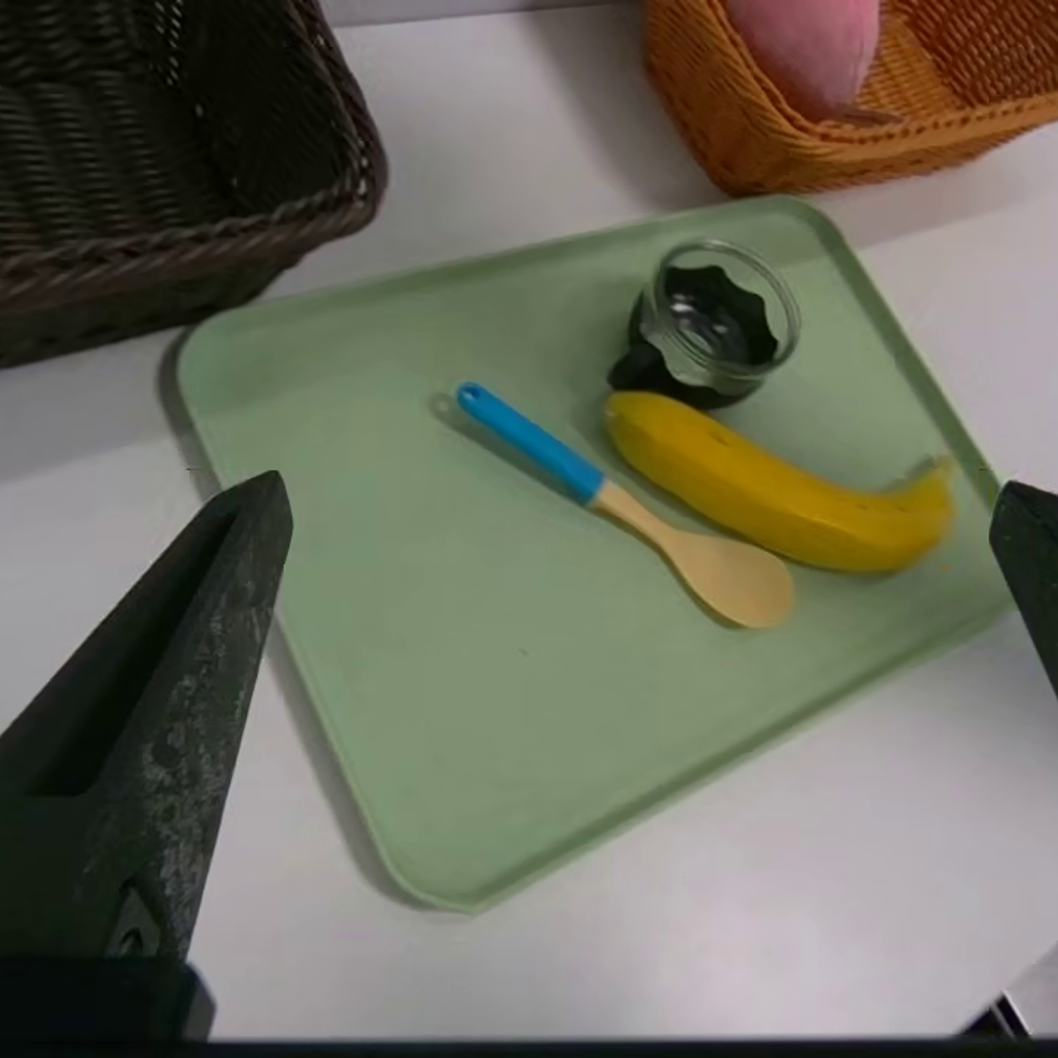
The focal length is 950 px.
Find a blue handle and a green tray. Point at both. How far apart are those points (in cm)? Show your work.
Blue handle: pixel (484, 406), depth ≈ 41.8 cm
Green tray: pixel (537, 695), depth ≈ 39.5 cm
Offset in the image plane ≈ 12.6 cm
Depth offset = 41.8 - 39.5 = 2.3 cm
Total distance = √(offset in the image plane² + depth offset²) = √(12.6² + 2.3²) = 12.8 cm
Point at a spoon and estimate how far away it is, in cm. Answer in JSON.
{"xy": [732, 575], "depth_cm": 44.0}
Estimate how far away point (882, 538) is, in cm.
44.2
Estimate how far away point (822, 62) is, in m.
0.474
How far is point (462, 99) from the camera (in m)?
0.515
